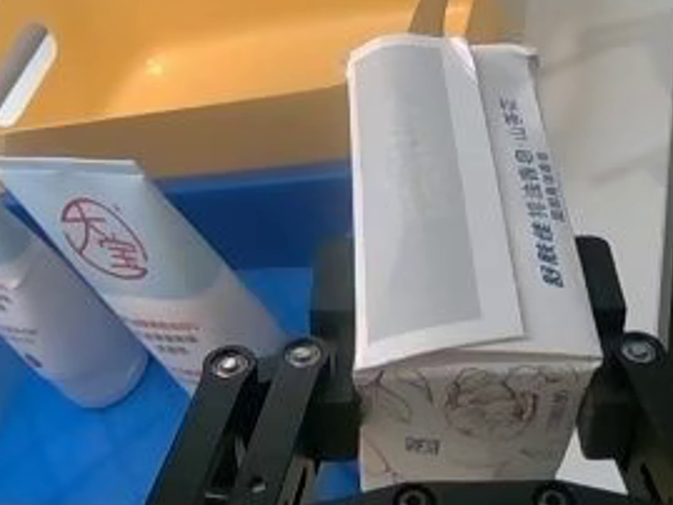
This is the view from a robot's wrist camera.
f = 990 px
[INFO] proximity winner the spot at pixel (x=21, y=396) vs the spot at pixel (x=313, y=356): The spot at pixel (x=313, y=356)
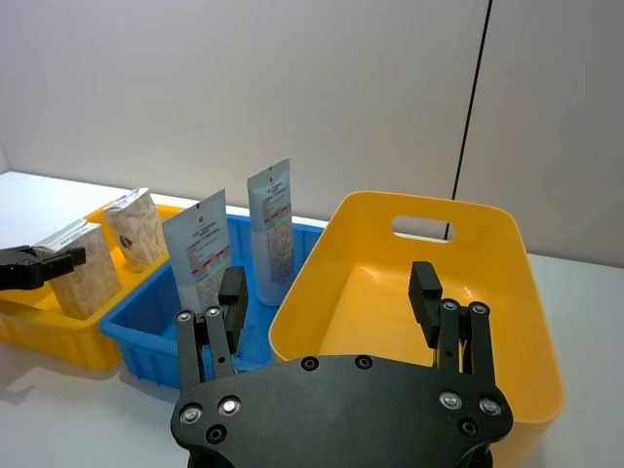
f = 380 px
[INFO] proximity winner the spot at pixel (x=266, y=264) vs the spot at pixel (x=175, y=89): The spot at pixel (x=266, y=264)
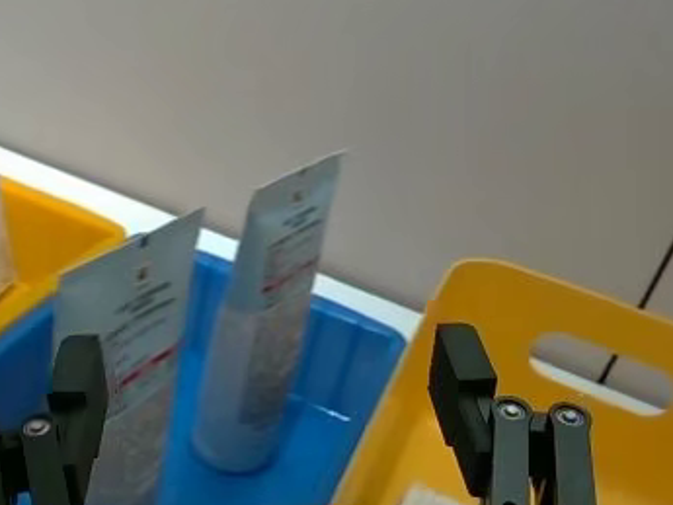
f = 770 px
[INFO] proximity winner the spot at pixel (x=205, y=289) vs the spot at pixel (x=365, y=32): The spot at pixel (x=205, y=289)
